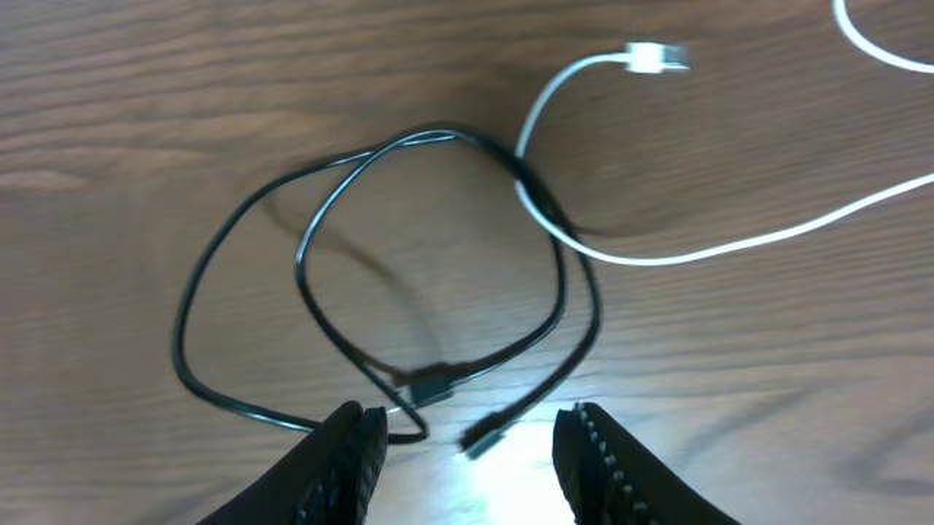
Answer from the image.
Question: State whether the plug at (x=657, y=59) appears left or right of the gripper.
Answer: right

Question: The plug at (x=657, y=59) relative to the end effector axis, up/down, as seen from the wrist camera? (Unit: mm) A rough figure will do.
Answer: up: 60

Question: Moving forward 500 mm along where it's aimed, does the hand stay short of the plug at (x=657, y=59)? Reply YES or NO.
Answer: NO

